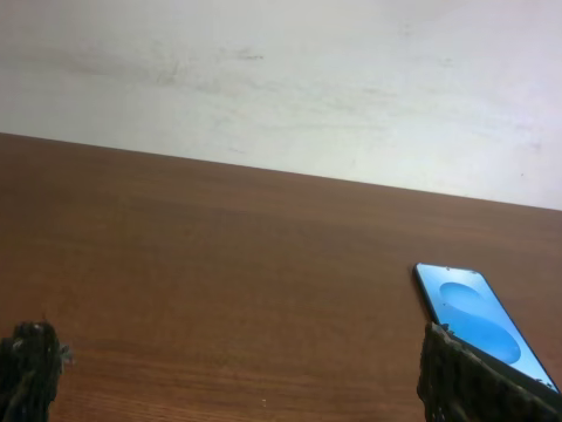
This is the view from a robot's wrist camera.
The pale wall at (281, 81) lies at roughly 22.3 inches from the camera.
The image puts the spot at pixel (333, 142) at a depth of 24.1 inches.
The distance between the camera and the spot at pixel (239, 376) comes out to 11.1 inches.
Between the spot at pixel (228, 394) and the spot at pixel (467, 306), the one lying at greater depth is the spot at pixel (467, 306).
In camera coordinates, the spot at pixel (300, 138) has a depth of 24.0 inches.
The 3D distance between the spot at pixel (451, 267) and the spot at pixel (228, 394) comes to 12.0 inches.
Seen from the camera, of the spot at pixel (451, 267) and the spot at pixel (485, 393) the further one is the spot at pixel (451, 267).
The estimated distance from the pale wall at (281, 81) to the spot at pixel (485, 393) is 21.4 inches.
